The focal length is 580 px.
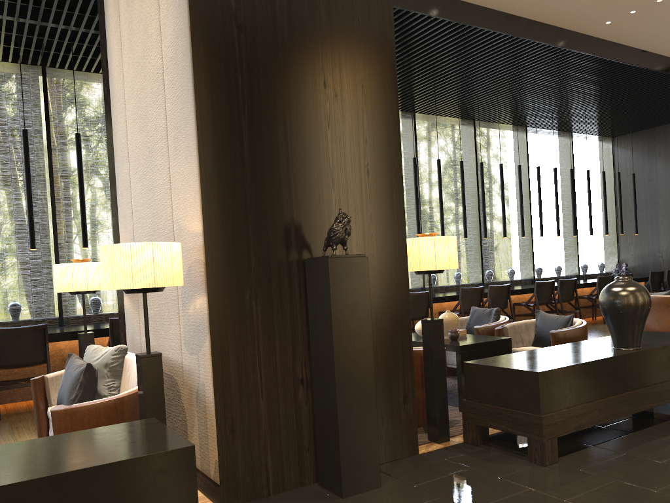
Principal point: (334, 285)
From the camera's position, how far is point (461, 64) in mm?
8131

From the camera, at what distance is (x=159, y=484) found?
6.83ft

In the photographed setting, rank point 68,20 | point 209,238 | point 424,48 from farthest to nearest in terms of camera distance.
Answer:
point 424,48, point 68,20, point 209,238

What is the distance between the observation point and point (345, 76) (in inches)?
129

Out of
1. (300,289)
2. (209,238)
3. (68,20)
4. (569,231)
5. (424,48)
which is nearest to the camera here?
(209,238)

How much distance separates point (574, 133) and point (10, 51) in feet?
36.0

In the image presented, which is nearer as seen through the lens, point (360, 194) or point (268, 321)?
point (268, 321)

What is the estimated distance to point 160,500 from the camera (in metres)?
2.08

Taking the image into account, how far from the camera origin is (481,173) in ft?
31.7

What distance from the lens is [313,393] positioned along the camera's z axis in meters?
3.07

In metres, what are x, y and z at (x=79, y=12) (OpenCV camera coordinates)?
(-2.66, -2.84, 6.04)

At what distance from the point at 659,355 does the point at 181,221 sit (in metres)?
3.15

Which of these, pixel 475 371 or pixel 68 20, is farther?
pixel 68 20

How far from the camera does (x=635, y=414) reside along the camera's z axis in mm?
4085

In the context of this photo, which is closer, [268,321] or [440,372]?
[268,321]

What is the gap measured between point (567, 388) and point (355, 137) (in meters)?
1.87

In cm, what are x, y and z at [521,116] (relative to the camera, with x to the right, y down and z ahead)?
(358, -324, 1109)

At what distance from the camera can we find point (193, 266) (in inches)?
120

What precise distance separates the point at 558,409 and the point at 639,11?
20.7ft

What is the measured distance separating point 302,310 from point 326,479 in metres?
0.89

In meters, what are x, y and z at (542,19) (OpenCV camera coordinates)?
(2.62, -3.37, 7.34)

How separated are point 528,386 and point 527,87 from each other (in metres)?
7.44

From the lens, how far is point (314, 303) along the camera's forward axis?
3.00m
